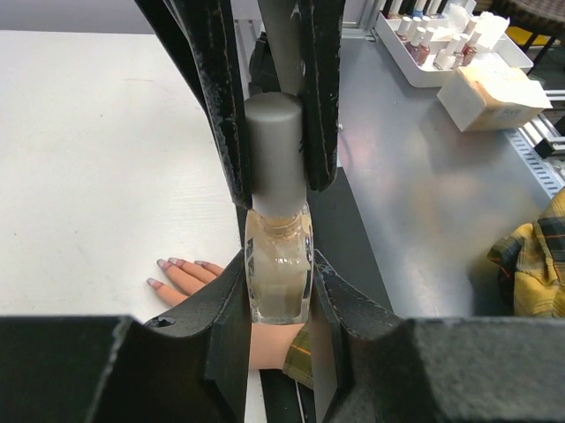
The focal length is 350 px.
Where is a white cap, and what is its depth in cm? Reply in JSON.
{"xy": [274, 114], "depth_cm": 8.1}
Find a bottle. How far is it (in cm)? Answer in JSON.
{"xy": [279, 247], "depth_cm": 11.0}
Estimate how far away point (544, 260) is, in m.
0.41
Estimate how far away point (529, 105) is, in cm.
57.3
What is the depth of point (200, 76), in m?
0.07
